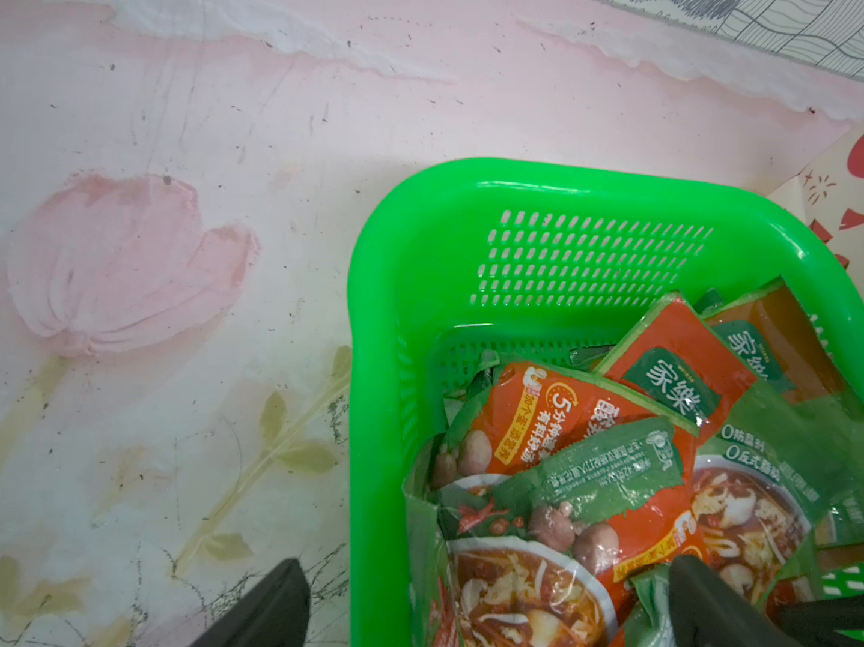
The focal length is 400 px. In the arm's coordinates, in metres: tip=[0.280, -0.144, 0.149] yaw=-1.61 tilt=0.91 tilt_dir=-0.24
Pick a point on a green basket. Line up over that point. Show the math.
Green basket: pixel (526, 258)
Where the gripper would land: (424, 558)
Offset right in the picture ≈ 0.039 m
Offset up in the picture ≈ 0.142 m
Picture right, in the arm's axes = (cos(yaw), sin(yaw)) = (cos(-1.61), sin(-1.61)) = (-0.039, -0.999)
Picture up, in the arm's axes = (-sin(yaw), cos(yaw)) = (0.999, -0.039)
Move = offset right × picture right + offset up × picture up = 0.039 × (-0.039, -0.999) + 0.142 × (0.999, -0.039) = (0.140, -0.044) m
Goal = tip + move = (0.280, -0.144) + (0.140, -0.044) = (0.420, -0.188) m
Length of the move = √(0.140² + (-0.044)²) = 0.147 m
Lined up before the move (within 0.02 m)? 0.147 ≥ 0.02, so no
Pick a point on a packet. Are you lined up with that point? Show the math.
Packet: pixel (762, 326)
Where the gripper would land: (424, 558)
Offset right in the picture ≈ 0.174 m
Offset up in the picture ≈ 0.112 m
Picture right, in the arm's axes = (cos(yaw), sin(yaw)) = (cos(-1.61), sin(-1.61)) = (-0.039, -0.999)
Picture up, in the arm's axes = (-sin(yaw), cos(yaw)) = (0.999, -0.039)
Move = offset right × picture right + offset up × picture up = 0.174 × (-0.039, -0.999) + 0.112 × (0.999, -0.039) = (0.105, -0.178) m
Goal = tip + move = (0.280, -0.144) + (0.105, -0.178) = (0.385, -0.322) m
Length of the move = √(0.105² + (-0.178)²) = 0.207 m
Lined up (within 0.02 m)? 0.207 ≥ 0.02, so no
